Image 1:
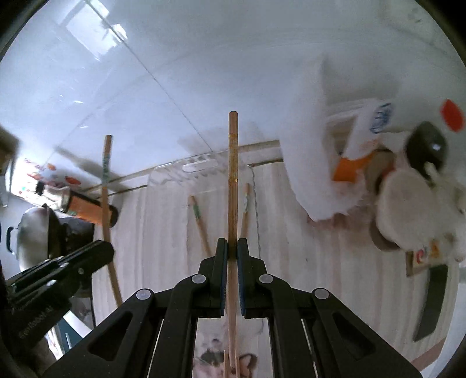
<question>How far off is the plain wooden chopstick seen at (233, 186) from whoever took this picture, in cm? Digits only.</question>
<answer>11.6</answer>
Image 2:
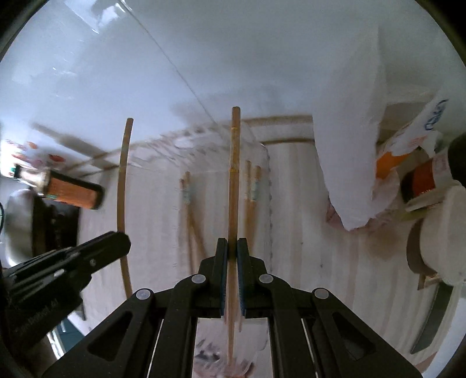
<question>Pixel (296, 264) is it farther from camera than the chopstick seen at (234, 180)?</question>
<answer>yes</answer>
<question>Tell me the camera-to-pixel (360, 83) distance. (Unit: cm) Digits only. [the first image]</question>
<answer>12.3</answer>
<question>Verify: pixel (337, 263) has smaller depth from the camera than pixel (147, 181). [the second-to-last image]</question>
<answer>yes</answer>
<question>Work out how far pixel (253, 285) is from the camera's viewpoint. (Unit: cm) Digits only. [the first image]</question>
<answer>7.3</answer>
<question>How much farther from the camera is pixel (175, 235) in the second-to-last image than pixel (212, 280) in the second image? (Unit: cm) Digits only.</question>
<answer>24.1</answer>
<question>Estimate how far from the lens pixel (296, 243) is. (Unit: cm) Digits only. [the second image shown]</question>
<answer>20.0</answer>
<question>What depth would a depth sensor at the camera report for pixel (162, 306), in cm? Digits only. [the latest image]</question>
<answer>6.3</answer>
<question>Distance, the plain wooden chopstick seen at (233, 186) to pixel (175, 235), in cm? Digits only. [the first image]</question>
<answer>24.4</answer>
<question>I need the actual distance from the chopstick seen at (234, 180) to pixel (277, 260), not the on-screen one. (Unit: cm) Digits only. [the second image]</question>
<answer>13.3</answer>
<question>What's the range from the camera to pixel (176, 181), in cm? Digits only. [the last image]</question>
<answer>26.4</answer>
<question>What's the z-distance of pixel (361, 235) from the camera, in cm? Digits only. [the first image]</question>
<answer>21.5</answer>
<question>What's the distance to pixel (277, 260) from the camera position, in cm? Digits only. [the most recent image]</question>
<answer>20.3</answer>
